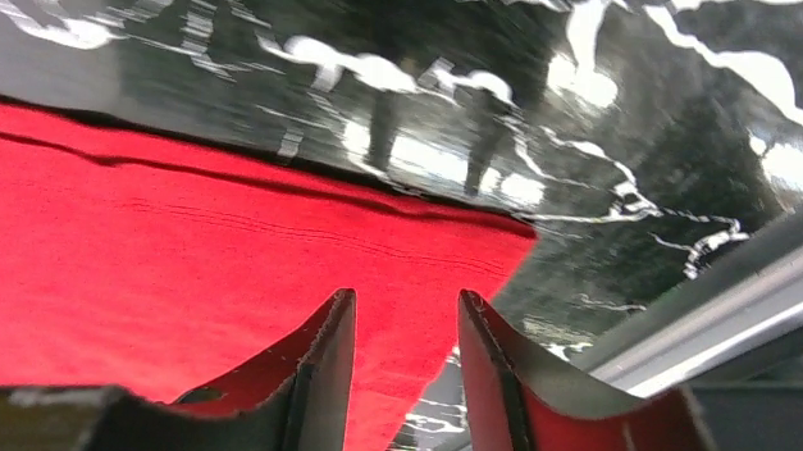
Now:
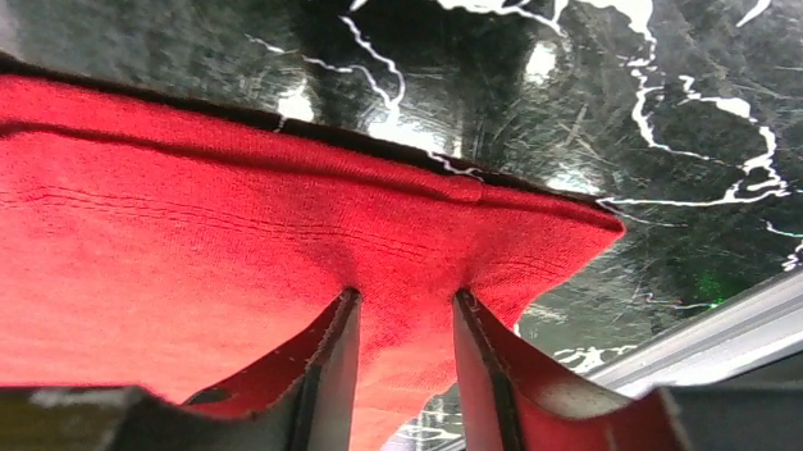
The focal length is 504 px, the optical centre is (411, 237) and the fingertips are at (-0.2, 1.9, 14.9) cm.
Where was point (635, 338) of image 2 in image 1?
[588, 336]
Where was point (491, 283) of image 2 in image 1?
[450, 280]
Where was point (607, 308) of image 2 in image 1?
[553, 306]
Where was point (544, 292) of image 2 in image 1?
[496, 290]
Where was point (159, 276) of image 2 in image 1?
[207, 267]
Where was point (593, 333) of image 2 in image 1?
[549, 330]
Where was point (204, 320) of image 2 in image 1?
[240, 304]
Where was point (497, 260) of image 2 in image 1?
[449, 261]
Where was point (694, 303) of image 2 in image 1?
[625, 304]
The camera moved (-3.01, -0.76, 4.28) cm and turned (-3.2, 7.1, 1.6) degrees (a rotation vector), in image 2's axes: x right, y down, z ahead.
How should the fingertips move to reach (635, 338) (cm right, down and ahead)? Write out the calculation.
Match in image 1: (588, 336)
Lens distortion: small
Corrected for the turn = (588, 336) rotated by (3.2, -7.1, -1.6) degrees = (521, 300)
Shift in x = 521 - 635 = -114 px
Pixels from centre = 521 - 411 = 110 px
Depth = (focal length × move right - pixels from centre × move ahead) / shift = (504 × (-3.01) - 110 × 4.28) / (-114) = (-1517.04 - 470.8) / (-114) = -1987.84 / (-114) = 17.4 cm
Right of the camera ≈ 7.9 cm
Down from the camera ≈ 3.6 cm
From the fingertips = (right, down, depth) - fingertips = (7.9, 3.6, 17.4) - (-0.2, 1.9, 14.9) = (8.1, 1.7, 2.5) cm
Would the fingertips close on that exact spot? no
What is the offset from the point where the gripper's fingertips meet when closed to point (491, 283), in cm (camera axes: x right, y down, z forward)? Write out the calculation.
Match in image 1: (450, 280)
Lens distortion: small
Corrected for the turn = (450, 280) rotated by (3.2, -7.1, -1.6) degrees = (388, 251)
Shift in x = 388 - 491 = -103 px
Pixels from centre = 388 - 411 = -23 px
Depth = (focal length × move right - pixels from centre × move ahead) / shift = (504 × (-3.01) - (-23) × 4.28) / (-103) = (-1517.04 - (-98.44)) / (-103) = -1418.6 / (-103) = 13.8 cm
Right of the camera = (x - centre x) × depth / focal length = (491 - 411) × 13.8 / 504 = 2.2 cm
Down from the camera = (y - centre y) × depth / focal length = (283 - 237) × 13.8 / 504 = 1.3 cm
From the fingertips = (right, down, depth) - fingertips = (2.2, 1.3, 13.8) - (-0.2, 1.9, 14.9) = (2.4, -0.6, -1.1) cm
Would the fingertips close on that exact spot? maybe
